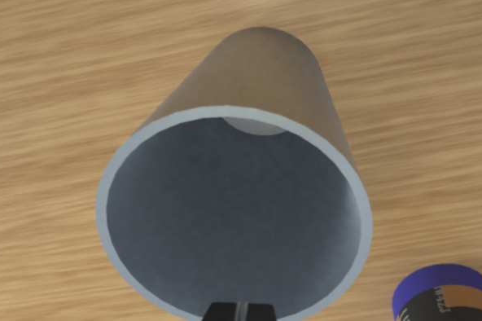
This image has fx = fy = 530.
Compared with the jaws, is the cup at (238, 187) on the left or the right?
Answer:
left
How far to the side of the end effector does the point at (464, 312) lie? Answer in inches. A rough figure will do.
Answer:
right by 4
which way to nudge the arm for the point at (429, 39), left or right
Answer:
right
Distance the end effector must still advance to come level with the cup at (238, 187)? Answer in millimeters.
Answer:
88
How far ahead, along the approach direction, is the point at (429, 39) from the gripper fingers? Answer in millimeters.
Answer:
127
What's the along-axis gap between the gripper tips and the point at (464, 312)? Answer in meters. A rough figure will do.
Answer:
0.10
